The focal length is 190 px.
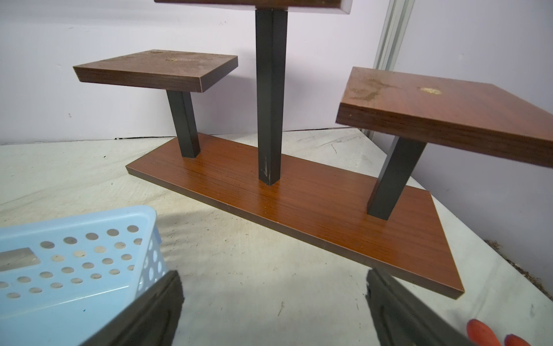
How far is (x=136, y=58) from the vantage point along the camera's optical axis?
0.276 metres

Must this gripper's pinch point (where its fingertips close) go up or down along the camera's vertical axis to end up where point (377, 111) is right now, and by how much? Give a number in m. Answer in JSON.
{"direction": "up", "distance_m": 0.089}

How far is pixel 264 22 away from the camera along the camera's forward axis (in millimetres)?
191

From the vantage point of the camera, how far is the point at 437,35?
33.1 centimetres

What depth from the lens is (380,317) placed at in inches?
3.20

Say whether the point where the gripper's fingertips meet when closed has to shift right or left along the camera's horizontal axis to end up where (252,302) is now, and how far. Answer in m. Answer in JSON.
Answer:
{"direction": "left", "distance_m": 0.021}

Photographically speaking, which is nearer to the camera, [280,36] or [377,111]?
[377,111]

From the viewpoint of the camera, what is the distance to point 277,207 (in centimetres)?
26.9

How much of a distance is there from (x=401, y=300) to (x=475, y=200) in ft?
1.029

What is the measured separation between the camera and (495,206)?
0.826ft

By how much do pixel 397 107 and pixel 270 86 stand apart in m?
0.132

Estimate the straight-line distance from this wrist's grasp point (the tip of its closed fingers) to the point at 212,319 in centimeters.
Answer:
12.4

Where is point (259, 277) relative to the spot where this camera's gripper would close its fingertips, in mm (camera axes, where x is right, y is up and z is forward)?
(-15, -57, 111)

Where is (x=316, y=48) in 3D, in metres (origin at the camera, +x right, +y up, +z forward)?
(0.093, 0.238, 0.410)

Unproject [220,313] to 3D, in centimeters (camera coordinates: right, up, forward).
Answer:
(-4.8, -12.4, 18.0)

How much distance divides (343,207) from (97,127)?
0.520m

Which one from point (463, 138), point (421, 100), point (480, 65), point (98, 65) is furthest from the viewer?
point (480, 65)

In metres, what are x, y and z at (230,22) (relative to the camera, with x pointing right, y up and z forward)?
(-0.079, 0.256, 0.364)

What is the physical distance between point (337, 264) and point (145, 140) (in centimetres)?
45.2

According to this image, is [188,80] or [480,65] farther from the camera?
[480,65]

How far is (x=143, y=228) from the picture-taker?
0.169 meters

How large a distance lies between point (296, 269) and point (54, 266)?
222mm

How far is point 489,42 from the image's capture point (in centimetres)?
26.2

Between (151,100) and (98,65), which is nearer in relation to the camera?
(98,65)

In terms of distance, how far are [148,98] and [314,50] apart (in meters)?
0.362

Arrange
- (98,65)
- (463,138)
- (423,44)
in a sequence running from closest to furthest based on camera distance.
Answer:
(463,138)
(98,65)
(423,44)

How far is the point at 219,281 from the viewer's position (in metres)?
0.202
